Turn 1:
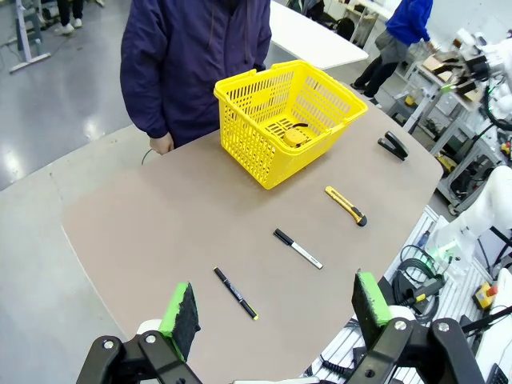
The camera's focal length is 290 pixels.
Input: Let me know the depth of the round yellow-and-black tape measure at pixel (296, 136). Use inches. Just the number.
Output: 32.8
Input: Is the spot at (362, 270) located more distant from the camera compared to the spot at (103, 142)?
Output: Nope.
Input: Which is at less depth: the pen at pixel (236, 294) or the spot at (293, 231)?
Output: pen at pixel (236, 294)
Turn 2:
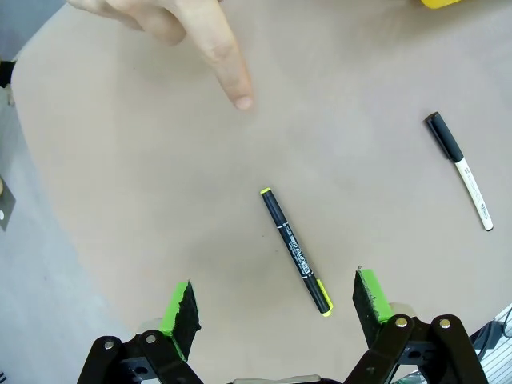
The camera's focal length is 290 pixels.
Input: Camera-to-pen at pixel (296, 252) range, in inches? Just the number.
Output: 9.8
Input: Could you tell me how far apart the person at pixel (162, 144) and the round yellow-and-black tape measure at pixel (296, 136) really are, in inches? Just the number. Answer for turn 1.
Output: 15.8
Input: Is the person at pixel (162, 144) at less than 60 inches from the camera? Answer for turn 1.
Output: Yep.
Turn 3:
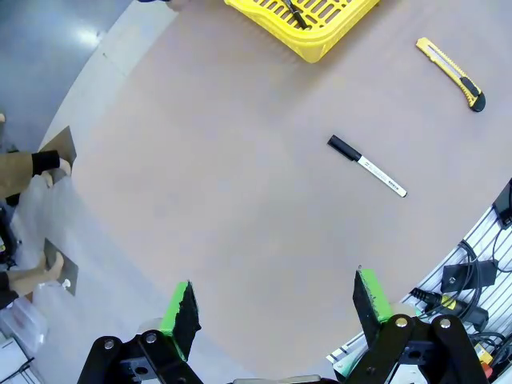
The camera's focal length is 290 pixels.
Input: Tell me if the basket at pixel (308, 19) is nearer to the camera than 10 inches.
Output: Nope.
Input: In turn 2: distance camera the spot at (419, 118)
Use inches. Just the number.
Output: 9.0
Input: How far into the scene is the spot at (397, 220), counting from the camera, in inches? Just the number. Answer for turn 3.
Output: 15.6
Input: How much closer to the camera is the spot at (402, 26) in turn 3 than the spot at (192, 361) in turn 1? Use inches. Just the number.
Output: 4.5
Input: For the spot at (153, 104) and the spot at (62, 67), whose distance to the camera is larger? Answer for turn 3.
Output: spot at (62, 67)
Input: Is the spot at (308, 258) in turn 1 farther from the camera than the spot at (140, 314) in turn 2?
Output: Yep.
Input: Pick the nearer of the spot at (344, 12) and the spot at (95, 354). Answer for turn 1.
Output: spot at (95, 354)
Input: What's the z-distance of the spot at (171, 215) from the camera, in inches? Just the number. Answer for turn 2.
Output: 10.4
